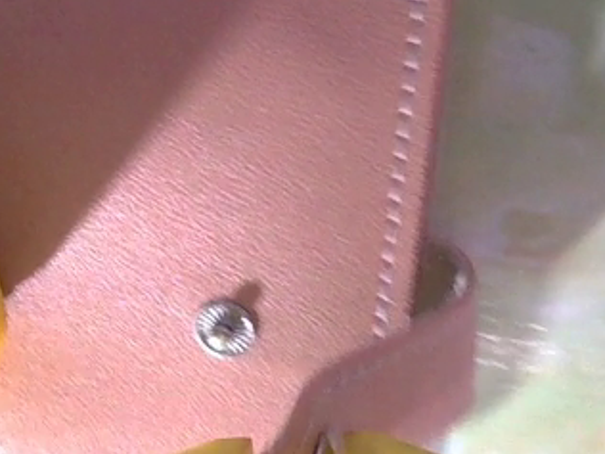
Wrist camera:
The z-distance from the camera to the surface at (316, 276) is 4.1 inches.
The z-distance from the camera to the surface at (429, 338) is 4.3 inches.
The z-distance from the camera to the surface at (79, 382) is 4.5 inches.
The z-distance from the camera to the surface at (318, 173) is 3.8 inches.
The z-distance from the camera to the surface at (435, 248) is 4.7 inches.
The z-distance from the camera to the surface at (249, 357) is 4.3 inches.
